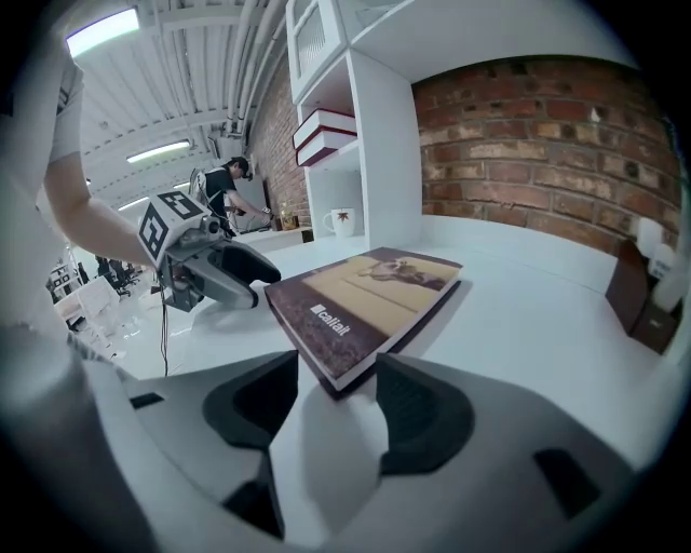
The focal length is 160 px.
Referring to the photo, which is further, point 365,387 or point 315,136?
point 315,136

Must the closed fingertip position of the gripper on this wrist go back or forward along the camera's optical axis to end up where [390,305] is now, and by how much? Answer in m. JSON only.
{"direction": "forward", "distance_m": 0.044}

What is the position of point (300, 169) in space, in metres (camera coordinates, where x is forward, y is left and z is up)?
(1.172, 0.305, 0.876)

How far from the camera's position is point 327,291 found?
18.7 centimetres

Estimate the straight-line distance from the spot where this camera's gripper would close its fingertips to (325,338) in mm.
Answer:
16

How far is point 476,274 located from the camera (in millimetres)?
243

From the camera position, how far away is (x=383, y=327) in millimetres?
125

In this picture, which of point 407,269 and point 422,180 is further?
point 422,180

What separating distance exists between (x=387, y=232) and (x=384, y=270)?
20.1 cm

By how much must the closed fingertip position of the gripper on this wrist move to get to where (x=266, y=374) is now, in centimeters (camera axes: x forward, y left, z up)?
(-4.2, 2.6, 0.9)

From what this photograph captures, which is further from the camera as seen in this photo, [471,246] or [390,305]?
[471,246]

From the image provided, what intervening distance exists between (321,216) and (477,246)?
500mm

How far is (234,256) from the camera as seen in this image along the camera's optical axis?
0.745 feet

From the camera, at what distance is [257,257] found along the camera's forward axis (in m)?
0.234

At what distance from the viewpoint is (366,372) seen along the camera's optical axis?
0.123m

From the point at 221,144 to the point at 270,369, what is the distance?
4261 millimetres

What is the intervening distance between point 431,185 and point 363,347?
572 millimetres

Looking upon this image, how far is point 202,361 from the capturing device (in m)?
0.137

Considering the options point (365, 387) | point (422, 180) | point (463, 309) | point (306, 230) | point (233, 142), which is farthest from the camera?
point (233, 142)

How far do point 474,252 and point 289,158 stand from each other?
1582mm

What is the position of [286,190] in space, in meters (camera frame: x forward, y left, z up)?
(1.570, 0.545, 0.910)

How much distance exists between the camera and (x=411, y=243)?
452 mm

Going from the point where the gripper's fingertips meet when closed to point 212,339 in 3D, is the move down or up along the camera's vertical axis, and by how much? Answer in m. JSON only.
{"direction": "down", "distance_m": 0.027}

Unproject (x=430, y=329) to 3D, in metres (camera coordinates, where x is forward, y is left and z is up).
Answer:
(0.153, -0.096, -0.056)

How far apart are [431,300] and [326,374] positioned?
0.122 m

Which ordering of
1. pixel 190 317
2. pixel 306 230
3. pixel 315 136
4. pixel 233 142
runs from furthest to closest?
pixel 233 142 > pixel 306 230 > pixel 315 136 > pixel 190 317

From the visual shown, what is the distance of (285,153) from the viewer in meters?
1.314
